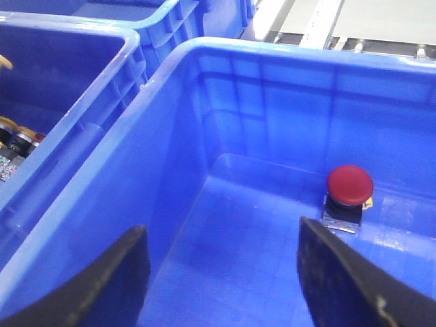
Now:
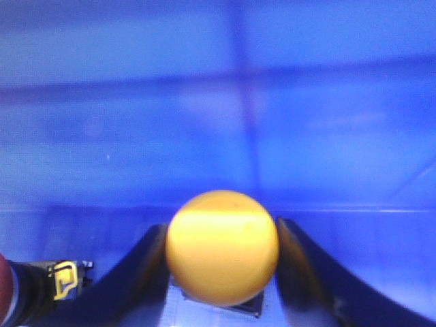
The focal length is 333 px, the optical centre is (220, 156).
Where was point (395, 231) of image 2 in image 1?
out of view
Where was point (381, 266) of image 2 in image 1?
out of view
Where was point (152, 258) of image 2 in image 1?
on the gripper
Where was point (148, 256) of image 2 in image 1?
on the gripper
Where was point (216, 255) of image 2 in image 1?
out of view
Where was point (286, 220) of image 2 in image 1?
on the gripper
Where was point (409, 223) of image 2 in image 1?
out of view
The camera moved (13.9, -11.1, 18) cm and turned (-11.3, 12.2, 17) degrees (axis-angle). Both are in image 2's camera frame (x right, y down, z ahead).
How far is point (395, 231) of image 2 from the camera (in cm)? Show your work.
Match in image 1: out of view, so can't triangulate
Depth ~ 16.5 cm
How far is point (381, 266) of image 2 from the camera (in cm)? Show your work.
Match in image 1: out of view, so can't triangulate
Depth ~ 15.9 cm
